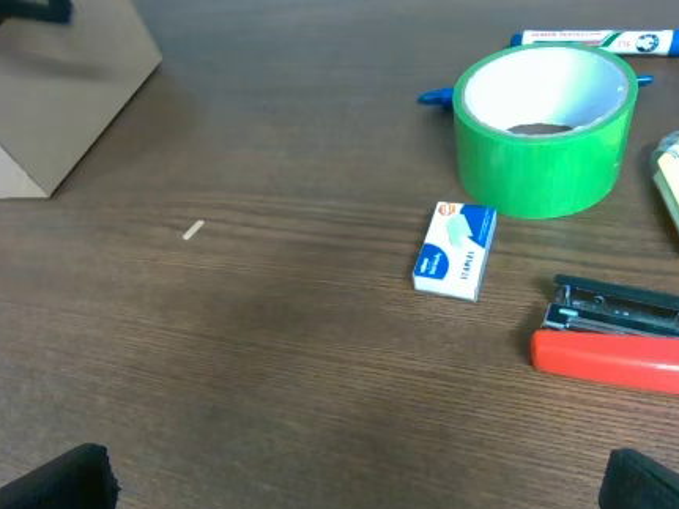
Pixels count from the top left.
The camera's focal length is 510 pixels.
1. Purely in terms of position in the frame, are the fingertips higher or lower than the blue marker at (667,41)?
lower
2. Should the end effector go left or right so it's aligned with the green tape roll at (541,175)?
right
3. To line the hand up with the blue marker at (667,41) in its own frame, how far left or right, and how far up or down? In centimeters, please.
right: 20cm and up: 8cm
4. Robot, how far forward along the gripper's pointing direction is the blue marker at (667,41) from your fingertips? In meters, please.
0.29m
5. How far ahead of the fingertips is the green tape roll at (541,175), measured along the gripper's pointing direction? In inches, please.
7in
